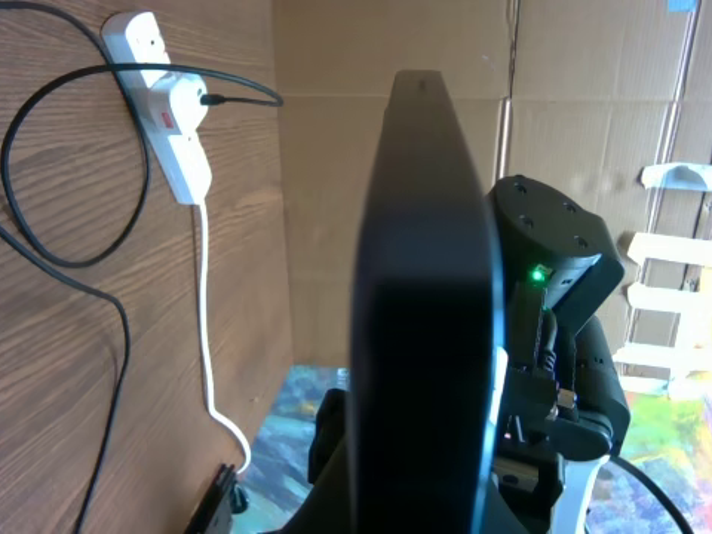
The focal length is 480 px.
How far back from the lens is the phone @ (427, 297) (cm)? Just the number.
4.9
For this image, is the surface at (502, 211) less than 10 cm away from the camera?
no
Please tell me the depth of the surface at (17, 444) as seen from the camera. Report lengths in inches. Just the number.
14.3
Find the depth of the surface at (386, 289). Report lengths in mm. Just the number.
50
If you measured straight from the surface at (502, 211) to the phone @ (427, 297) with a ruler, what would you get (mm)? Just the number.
173
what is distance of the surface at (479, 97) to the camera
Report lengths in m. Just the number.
0.868
